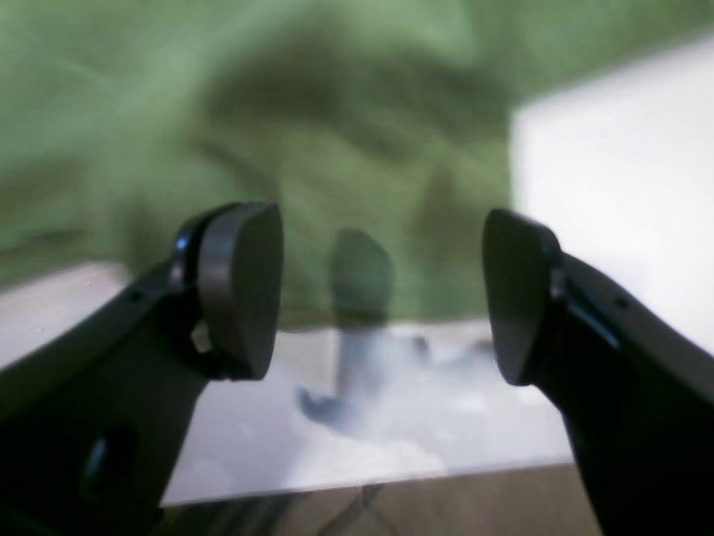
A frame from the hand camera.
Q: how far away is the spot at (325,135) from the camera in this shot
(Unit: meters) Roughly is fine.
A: 0.16 m.
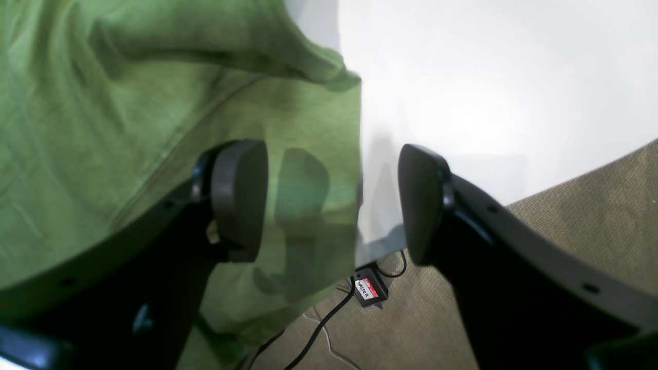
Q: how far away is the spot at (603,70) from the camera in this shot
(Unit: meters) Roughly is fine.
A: 0.11 m.
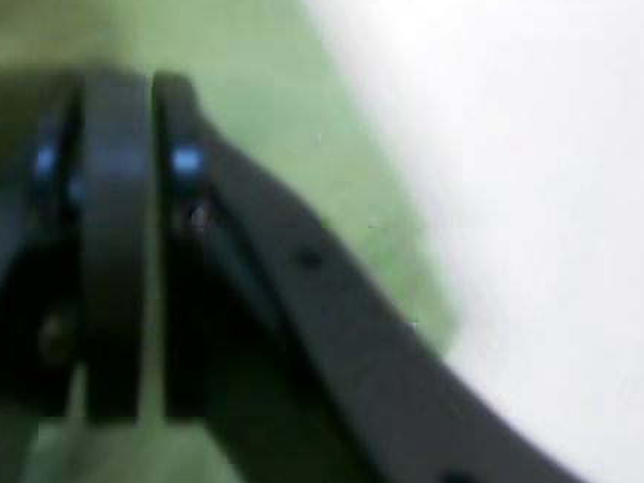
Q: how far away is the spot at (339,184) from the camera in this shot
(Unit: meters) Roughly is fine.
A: 0.16 m.
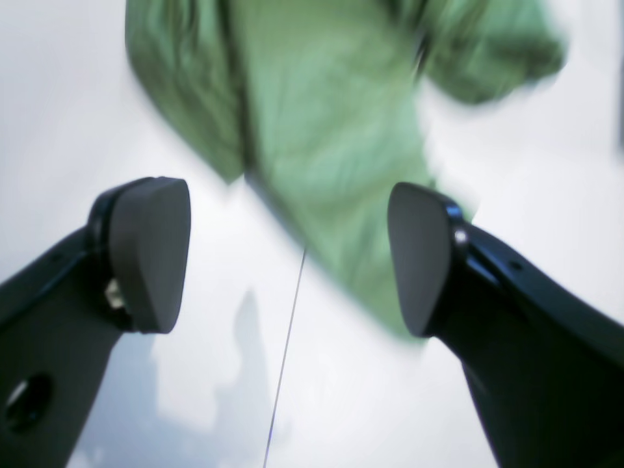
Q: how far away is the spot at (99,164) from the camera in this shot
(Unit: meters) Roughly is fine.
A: 0.24 m.
